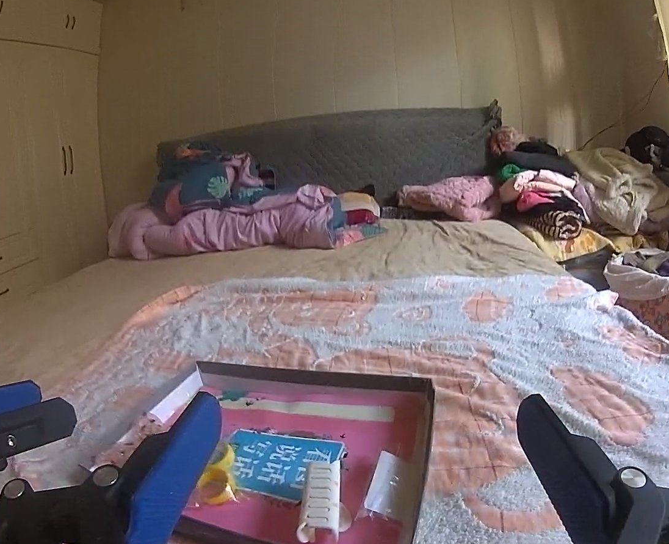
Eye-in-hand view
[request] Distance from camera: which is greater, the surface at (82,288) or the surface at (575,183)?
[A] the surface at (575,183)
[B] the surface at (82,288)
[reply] A
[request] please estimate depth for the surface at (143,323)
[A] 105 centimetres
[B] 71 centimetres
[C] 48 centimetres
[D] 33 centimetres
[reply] B
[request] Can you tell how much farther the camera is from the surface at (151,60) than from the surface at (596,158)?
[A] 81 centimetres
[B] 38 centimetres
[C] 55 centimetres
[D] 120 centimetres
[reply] A
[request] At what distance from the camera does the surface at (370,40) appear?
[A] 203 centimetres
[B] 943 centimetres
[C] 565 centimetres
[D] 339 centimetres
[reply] A
